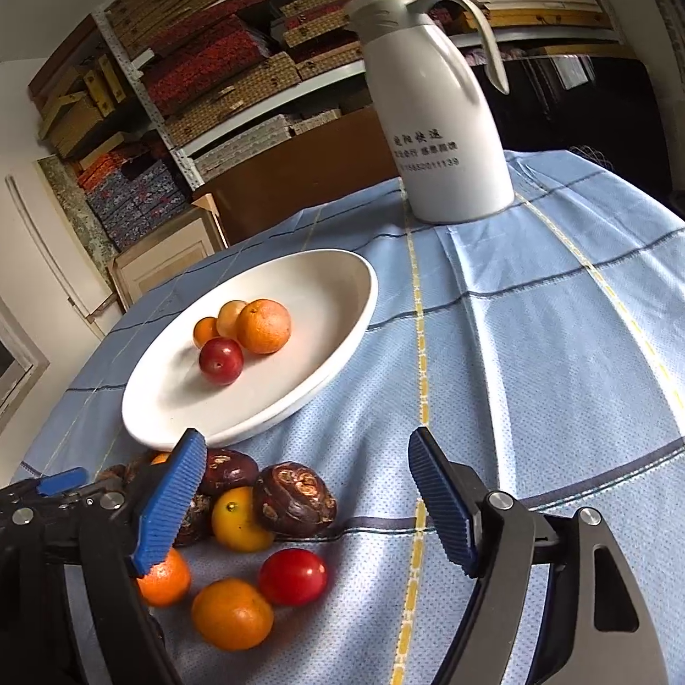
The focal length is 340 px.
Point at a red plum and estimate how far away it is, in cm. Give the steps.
Pixel: (222, 361)
Edge pixels: (217, 384), (225, 338)
Span in the image = sqrt((225 - 217)**2 + (384 - 338)**2) = 47 px
Real span ~ 3.8 cm
Depth = focal length * real span / span in the image = 340 * 3.8 / 47 = 27.5 cm
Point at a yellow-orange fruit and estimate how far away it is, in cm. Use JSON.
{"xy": [236, 520], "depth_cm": 14.5}
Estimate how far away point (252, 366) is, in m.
0.286
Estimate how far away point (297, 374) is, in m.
0.252
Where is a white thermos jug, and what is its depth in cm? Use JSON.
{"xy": [438, 120], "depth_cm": 27.6}
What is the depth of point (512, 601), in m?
0.040
